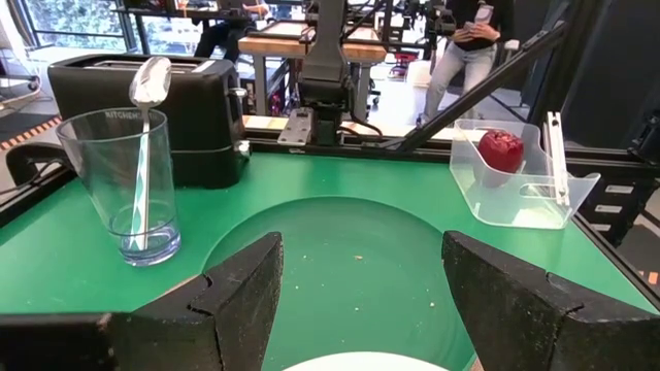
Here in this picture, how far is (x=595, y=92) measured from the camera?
100.73 inches

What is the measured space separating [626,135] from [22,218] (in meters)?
3.112

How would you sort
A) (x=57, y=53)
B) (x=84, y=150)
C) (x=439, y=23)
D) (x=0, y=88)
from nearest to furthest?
(x=84, y=150)
(x=439, y=23)
(x=0, y=88)
(x=57, y=53)

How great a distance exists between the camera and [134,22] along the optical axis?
386.9 cm

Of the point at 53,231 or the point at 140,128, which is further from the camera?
the point at 53,231

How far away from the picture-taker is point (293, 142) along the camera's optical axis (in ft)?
1.939

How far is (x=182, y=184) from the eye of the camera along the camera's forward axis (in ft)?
1.561

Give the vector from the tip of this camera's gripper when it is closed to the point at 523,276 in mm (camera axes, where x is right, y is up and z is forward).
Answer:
(31, 0, -37)

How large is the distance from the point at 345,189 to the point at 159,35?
4.434m

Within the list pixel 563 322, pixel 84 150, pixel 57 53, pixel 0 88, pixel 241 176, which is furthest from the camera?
pixel 57 53

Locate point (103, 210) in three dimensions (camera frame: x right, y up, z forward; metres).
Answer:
(-0.222, -0.021, 0.320)

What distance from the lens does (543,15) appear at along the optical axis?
9.444 feet

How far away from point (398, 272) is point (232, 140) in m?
0.290

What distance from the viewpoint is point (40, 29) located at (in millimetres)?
4020

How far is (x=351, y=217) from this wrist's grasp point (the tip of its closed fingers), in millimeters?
287

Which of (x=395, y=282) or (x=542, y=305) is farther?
(x=395, y=282)

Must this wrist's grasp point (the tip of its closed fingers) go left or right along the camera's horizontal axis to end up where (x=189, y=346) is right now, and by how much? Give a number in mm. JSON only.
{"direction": "left", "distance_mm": 32}

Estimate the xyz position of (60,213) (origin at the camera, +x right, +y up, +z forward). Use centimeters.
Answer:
(-34.5, -3.2, 41.7)

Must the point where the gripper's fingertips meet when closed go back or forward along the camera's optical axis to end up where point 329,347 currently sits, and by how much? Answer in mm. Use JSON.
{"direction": "forward", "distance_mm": 166}

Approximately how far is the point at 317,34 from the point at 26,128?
3.230 meters

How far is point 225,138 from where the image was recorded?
459 millimetres

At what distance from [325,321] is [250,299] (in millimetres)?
241

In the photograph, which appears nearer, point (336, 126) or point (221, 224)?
point (221, 224)

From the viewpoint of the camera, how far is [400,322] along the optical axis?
29.7cm

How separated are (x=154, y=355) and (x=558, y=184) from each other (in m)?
0.462

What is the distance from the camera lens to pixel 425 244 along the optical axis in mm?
361

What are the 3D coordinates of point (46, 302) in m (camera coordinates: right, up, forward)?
(-0.264, -0.105, 0.304)
